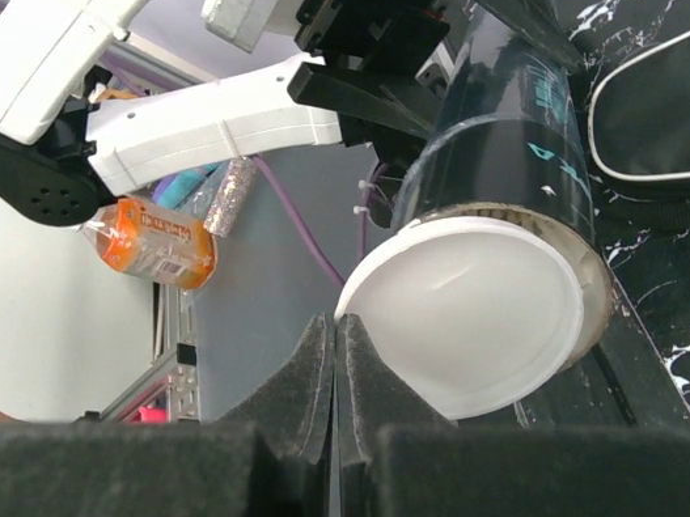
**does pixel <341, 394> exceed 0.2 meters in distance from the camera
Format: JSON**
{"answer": false}

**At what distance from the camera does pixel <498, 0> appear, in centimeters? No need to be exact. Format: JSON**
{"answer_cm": 27}

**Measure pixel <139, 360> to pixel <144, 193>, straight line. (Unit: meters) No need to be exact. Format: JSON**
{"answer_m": 1.68}

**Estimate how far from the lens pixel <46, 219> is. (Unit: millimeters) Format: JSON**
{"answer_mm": 447}

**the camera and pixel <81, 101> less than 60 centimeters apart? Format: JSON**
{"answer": true}

